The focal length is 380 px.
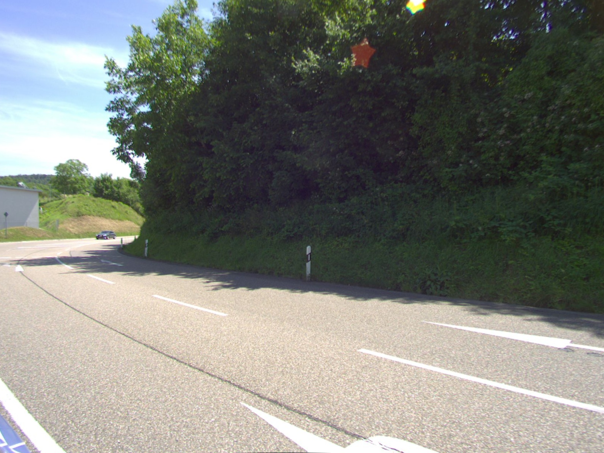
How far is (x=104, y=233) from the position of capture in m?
70.9

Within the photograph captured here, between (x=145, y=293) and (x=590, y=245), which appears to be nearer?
(x=590, y=245)

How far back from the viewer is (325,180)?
15131 mm

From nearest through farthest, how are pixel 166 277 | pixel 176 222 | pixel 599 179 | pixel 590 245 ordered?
pixel 590 245 < pixel 599 179 < pixel 166 277 < pixel 176 222

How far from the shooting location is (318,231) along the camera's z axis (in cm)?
1412

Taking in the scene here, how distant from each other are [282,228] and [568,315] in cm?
1019

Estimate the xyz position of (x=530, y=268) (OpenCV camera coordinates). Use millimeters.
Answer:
(5080, 907, 8650)

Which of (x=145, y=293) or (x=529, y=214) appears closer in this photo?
(x=529, y=214)

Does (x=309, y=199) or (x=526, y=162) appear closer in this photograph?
(x=526, y=162)

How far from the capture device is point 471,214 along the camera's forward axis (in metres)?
11.2

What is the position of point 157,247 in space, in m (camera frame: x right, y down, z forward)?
(-10.11, 1.44, 25.84)

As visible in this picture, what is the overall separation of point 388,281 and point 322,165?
6070 millimetres

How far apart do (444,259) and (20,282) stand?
1428cm

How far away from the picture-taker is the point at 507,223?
32.0ft

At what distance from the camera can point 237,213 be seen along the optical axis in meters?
20.5

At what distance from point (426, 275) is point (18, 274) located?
56.9 feet

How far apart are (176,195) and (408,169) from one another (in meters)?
14.5

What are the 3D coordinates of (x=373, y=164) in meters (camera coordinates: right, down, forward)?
(2.96, -2.48, 15.70)

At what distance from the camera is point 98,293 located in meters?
10.6

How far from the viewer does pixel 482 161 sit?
482 inches

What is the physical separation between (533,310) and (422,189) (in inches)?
241

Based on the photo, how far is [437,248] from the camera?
10.6 meters

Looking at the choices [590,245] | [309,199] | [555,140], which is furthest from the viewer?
[309,199]
